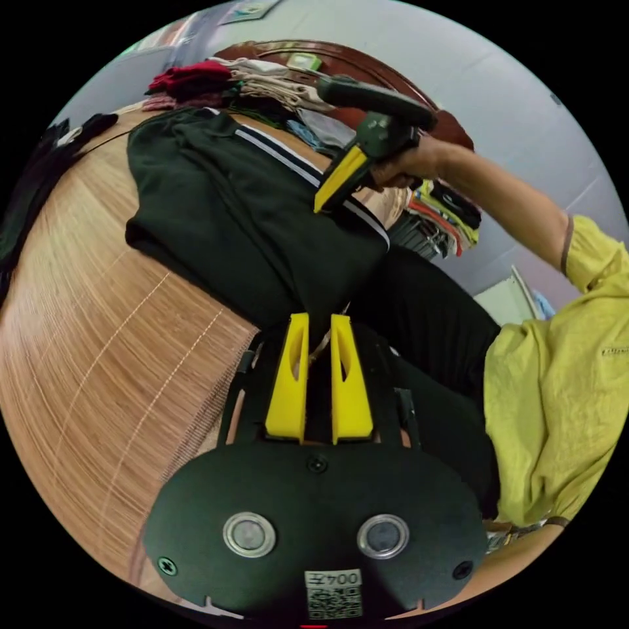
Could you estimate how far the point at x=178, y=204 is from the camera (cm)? I'd estimate 16.3 cm.
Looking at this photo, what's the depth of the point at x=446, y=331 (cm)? About 35.7 cm.
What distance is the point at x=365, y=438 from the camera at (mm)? Maybe 60 mm.
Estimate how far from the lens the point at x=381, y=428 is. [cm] The depth is 6.1 cm.
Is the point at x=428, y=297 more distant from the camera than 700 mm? no
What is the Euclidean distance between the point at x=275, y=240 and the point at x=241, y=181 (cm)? Straight line: 11.7 cm.
